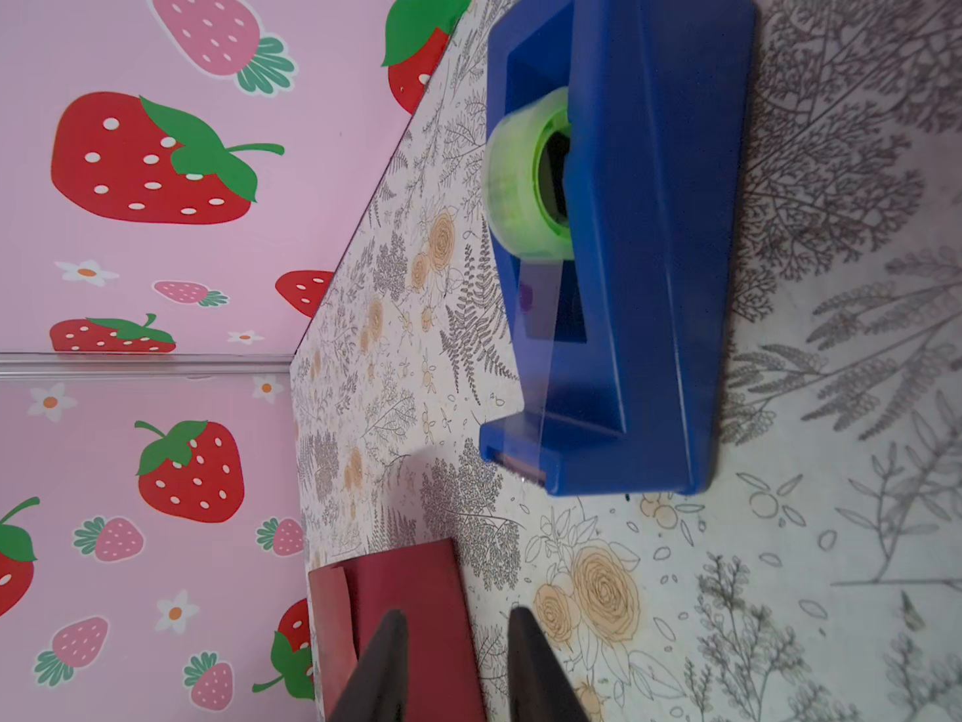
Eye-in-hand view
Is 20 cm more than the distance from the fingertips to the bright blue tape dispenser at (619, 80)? Yes
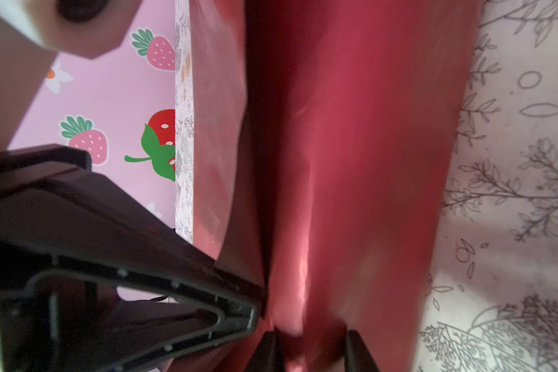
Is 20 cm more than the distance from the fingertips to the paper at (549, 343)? Yes
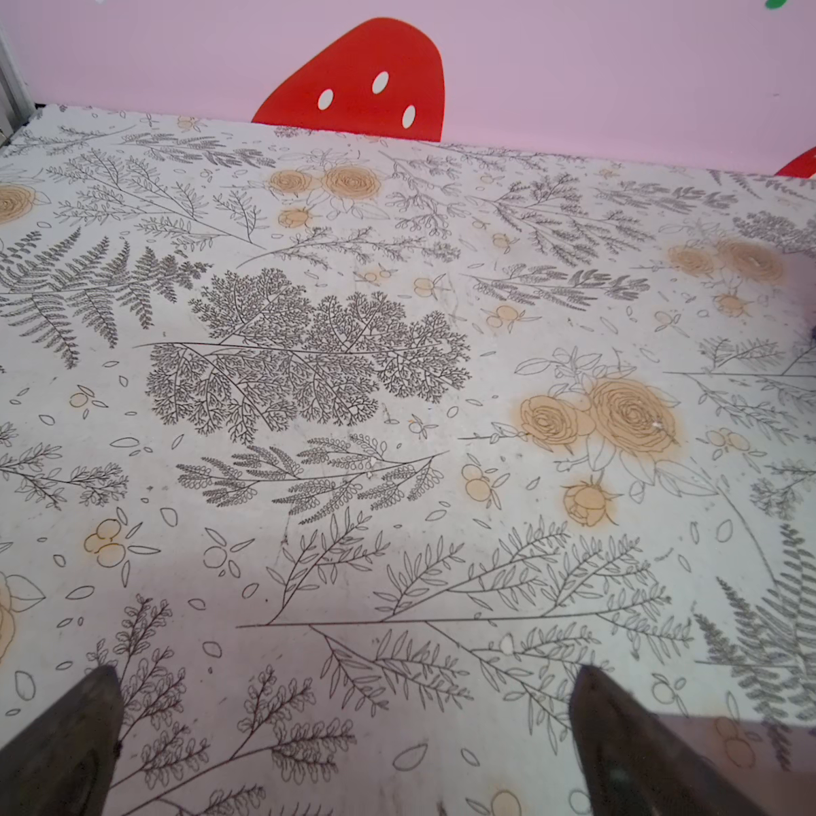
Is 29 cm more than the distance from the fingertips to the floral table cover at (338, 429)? Yes
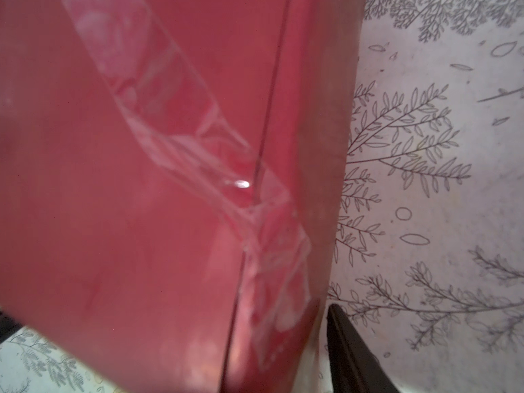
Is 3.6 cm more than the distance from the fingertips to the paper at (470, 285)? No
